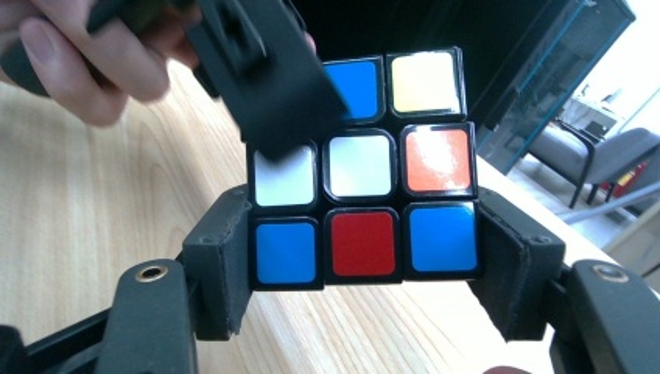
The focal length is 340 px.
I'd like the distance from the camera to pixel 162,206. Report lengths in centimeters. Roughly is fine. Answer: That's 19 centimeters.
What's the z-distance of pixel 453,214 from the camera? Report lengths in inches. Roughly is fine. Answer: That's 3 inches.
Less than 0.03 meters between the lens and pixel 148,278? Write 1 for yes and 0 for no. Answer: 0
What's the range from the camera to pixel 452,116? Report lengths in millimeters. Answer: It's 87 millimeters away.
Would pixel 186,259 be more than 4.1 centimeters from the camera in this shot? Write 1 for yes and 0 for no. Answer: 1
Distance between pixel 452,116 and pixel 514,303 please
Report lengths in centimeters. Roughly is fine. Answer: Approximately 5 centimeters.
